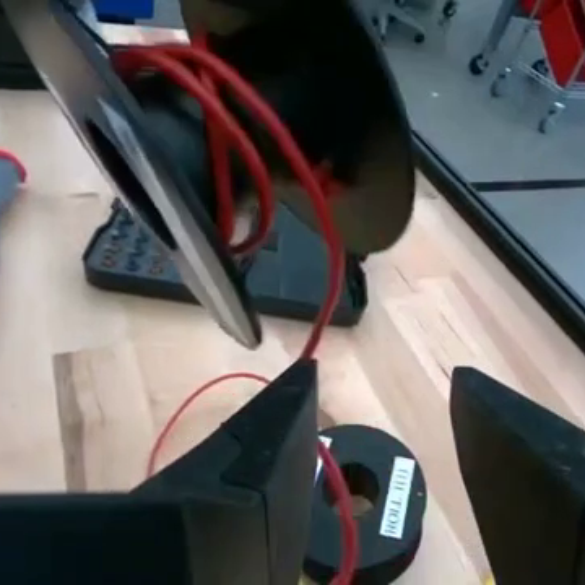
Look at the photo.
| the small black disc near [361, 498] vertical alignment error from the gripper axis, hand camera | down 121 mm |
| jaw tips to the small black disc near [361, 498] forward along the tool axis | 104 mm |
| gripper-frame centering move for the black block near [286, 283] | left 48 mm and down 68 mm |
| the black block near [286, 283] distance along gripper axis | 257 mm |
